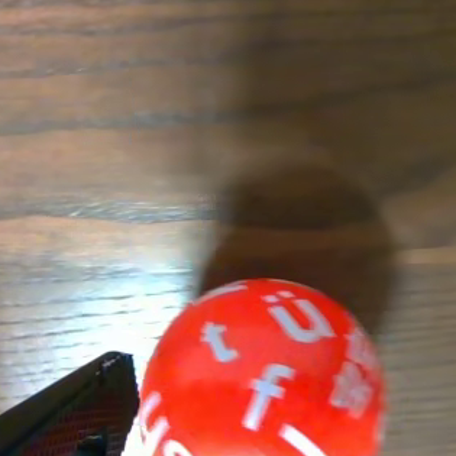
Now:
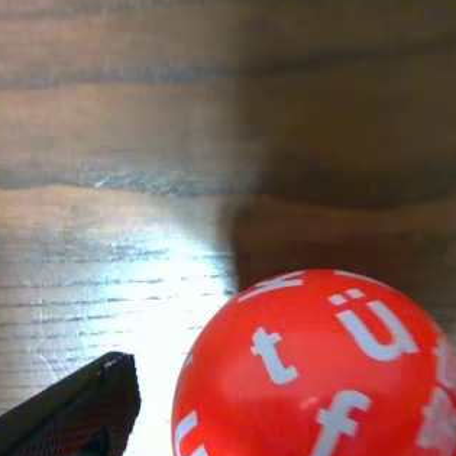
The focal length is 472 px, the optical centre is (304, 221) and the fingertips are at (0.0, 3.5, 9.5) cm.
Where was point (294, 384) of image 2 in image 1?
[235, 362]
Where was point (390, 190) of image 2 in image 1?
[322, 213]
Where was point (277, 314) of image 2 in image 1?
[223, 311]
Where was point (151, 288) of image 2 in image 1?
[120, 304]
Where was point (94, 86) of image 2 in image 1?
[70, 132]
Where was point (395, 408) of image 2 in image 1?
[313, 377]
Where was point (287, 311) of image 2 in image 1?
[231, 309]
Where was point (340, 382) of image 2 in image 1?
[271, 359]
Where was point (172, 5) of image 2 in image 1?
[137, 66]
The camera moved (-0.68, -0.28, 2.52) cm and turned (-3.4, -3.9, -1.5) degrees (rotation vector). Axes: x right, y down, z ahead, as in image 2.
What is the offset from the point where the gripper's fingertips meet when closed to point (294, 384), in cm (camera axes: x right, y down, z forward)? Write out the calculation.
Match in image 1: (235, 362)
Lens distortion: small
With the camera's turn undone = (235, 362) rotated by (3.4, 3.9, 1.5) degrees = (265, 330)
Parallax in y = 330 - 384 = -54 px
Pixels from centre = 330 - 221 = 109 px
Depth = (focal length * move down - pixels from centre * move ahead) / parallax = (472 * (-0.28) - 109 * 2.52) / (-54) = (-132.16 - 274.68) / (-54) = -406.84 / (-54) = 7.5 cm
Right of the camera = (x - centre x) * depth / focal length = (294 - 304) * 7.5 / 472 = -0.2 cm
Down from the camera = (y - centre y) * depth / focal length = (384 - 221) * 7.5 / 472 = 2.6 cm
From the fingertips = (right, down, depth) - fingertips = (-0.2, 2.6, 7.5) - (0.0, 3.5, 9.5) = (-0.2, -0.9, -2.0) cm
Would the fingertips close on that exact spot? maybe
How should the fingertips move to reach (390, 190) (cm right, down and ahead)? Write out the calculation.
Match in image 1: (322, 213)
Lens distortion: small
With the camera's turn undone = (322, 213) rotated by (3.4, 3.9, 1.5) degrees = (355, 186)
Parallax in x = 355 - 390 = -35 px
Pixels from centre = 355 - 304 = 51 px
Depth = (focal length * move right - pixels from centre * move ahead) / parallax = (472 * (-0.68) - 51 * 2.52) / (-35) = (-320.96 - 128.52) / (-35) = -449.48 / (-35) = 12.8 cm
Right of the camera = (x - centre x) * depth / focal length = (390 - 304) * 12.8 / 472 = 2.3 cm
Down from the camera = (y - centre y) * depth / focal length = (190 - 221) * 12.8 / 472 = -0.8 cm
From the fingertips = (right, down, depth) - fingertips = (2.3, -0.8, 12.8) - (0.0, 3.5, 9.5) = (2.3, -4.3, 3.3) cm
Would the fingertips close on that exact spot? no
